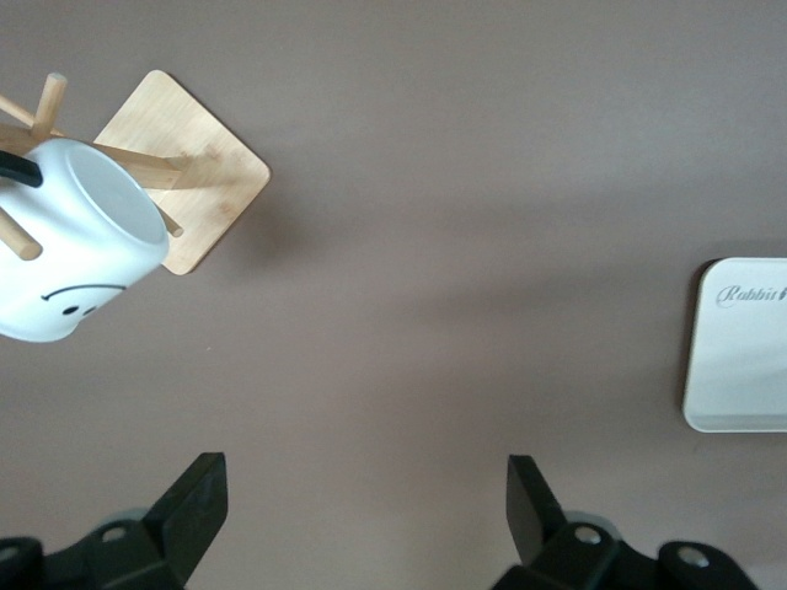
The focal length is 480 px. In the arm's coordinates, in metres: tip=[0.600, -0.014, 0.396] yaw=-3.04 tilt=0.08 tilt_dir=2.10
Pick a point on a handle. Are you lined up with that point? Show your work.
Handle: pixel (17, 169)
Where the gripper would land: (377, 300)
Gap right in the picture: about -0.156 m
Gap up in the picture: about 0.116 m
Picture right, in the arm's axes = (cos(yaw), sin(yaw)) = (cos(-3.04), sin(-3.04)) = (-0.995, -0.101)
Picture up, in the arm's axes = (-sin(yaw), cos(yaw)) = (0.101, -0.995)
Move = gap right * picture right + gap up * picture up = -0.156 * (-0.995, -0.101) + 0.116 * (0.101, -0.995) = (0.167, -0.100) m
New position = tip + move = (0.600, -0.014) + (0.167, -0.100) = (0.767, -0.114) m
Distance to move = sqrt(0.167^2 + (-0.100)^2) = 0.195 m
Lined up (within 0.02 m)? 0.195 >= 0.02, so no
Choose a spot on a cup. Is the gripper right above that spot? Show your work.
Cup: pixel (96, 226)
Where the gripper would land: (377, 300)
Gap right in the picture: about -0.135 m
Gap up in the picture: about 0.090 m
Picture right, in the arm's axes = (cos(yaw), sin(yaw)) = (cos(-3.04), sin(-3.04)) = (-0.995, -0.101)
Picture up, in the arm's axes = (-sin(yaw), cos(yaw)) = (0.101, -0.995)
Move = gap right * picture right + gap up * picture up = -0.135 * (-0.995, -0.101) + 0.090 * (0.101, -0.995) = (0.143, -0.076) m
New position = tip + move = (0.600, -0.014) + (0.143, -0.076) = (0.743, -0.090) m
Distance to move = sqrt(0.143^2 + (-0.076)^2) = 0.162 m
Lined up (within 0.02 m)? 0.162 >= 0.02, so no
